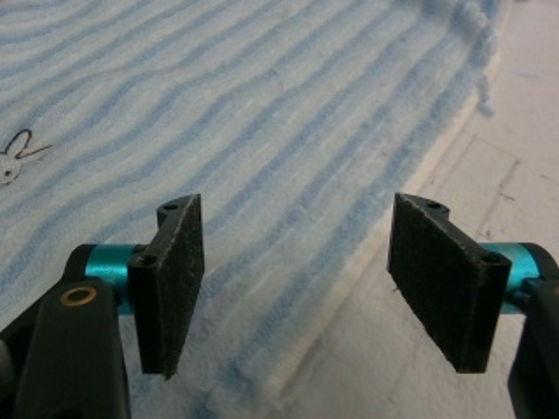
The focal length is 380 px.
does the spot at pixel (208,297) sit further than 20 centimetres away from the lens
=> nope
